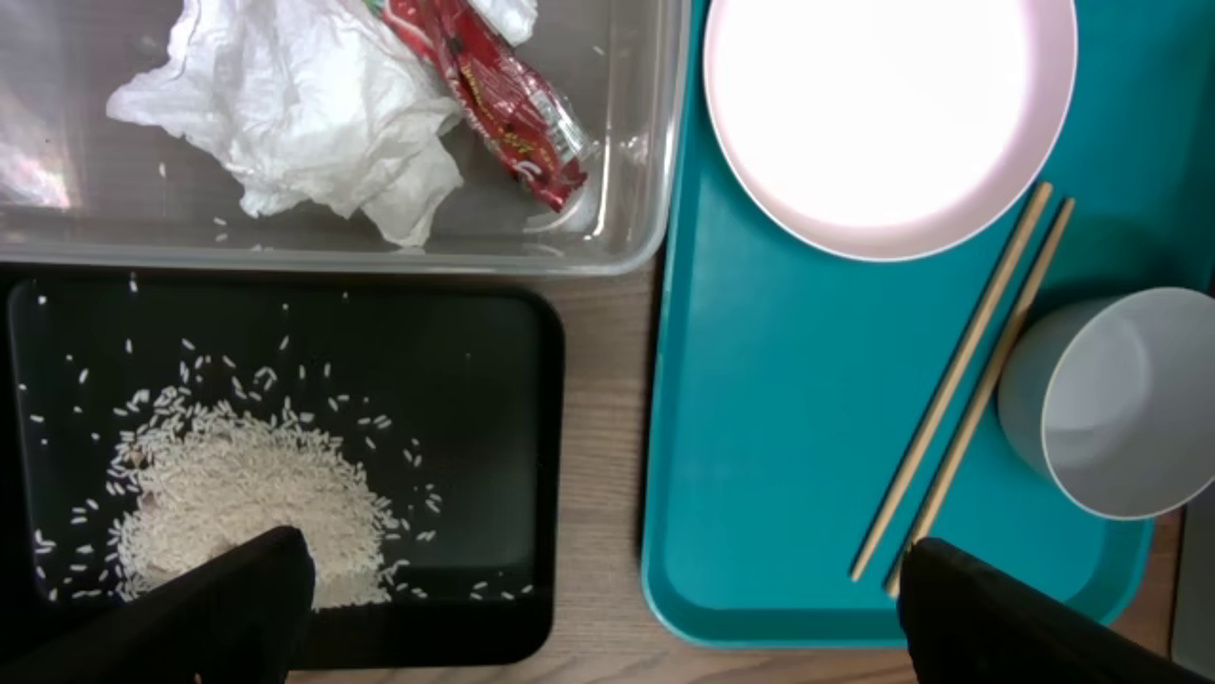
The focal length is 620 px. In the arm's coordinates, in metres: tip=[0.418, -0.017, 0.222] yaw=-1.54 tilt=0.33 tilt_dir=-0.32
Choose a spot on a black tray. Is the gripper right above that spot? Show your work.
Black tray: pixel (448, 352)
Where the gripper would land: (554, 347)
Error right in the image ≈ -0.053 m
Error up in the image ≈ -0.002 m
Image right, in the arm's axes = (cos(yaw), sin(yaw)) = (cos(-1.54), sin(-1.54)) = (0.031, -1.000)
Image up, in the arm's axes = (-sin(yaw), cos(yaw)) = (1.000, 0.031)
Move = error right * image right + error up * image up = -0.053 * (0.031, -1.000) + (-0.002) * (1.000, 0.031) = (-0.004, 0.053) m
New position = tip + move = (0.418, -0.017) + (-0.004, 0.053) = (0.414, 0.036) m
Distance to move = sqrt((-0.004)^2 + 0.053^2) = 0.053 m
Lined up (within 0.02 m)? 0.053 >= 0.02, so no
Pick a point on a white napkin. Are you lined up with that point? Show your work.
White napkin: pixel (293, 88)
Where the gripper would land: (554, 347)
Error right in the image ≈ -0.104 m
Error up in the image ≈ 0.109 m
Image right, in the arm's axes = (cos(yaw), sin(yaw)) = (cos(-1.54), sin(-1.54)) = (0.031, -1.000)
Image up, in the arm's axes = (-sin(yaw), cos(yaw)) = (1.000, 0.031)
Move = error right * image right + error up * image up = -0.104 * (0.031, -1.000) + 0.109 * (1.000, 0.031) = (0.106, 0.107) m
New position = tip + move = (0.418, -0.017) + (0.106, 0.107) = (0.524, 0.090) m
Distance to move = sqrt(0.106^2 + 0.107^2) = 0.151 m
Lined up (within 0.02 m)? 0.151 >= 0.02, so no
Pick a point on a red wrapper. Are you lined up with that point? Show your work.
Red wrapper: pixel (517, 111)
Where the gripper would land: (554, 347)
Error right in the image ≈ -0.018 m
Error up in the image ≈ 0.109 m
Image right, in the arm's axes = (cos(yaw), sin(yaw)) = (cos(-1.54), sin(-1.54)) = (0.031, -1.000)
Image up, in the arm's axes = (-sin(yaw), cos(yaw)) = (1.000, 0.031)
Move = error right * image right + error up * image up = -0.018 * (0.031, -1.000) + 0.109 * (1.000, 0.031) = (0.108, 0.021) m
New position = tip + move = (0.418, -0.017) + (0.108, 0.021) = (0.526, 0.004) m
Distance to move = sqrt(0.108^2 + 0.021^2) = 0.110 m
Lined up (within 0.02 m)? 0.110 >= 0.02, so no
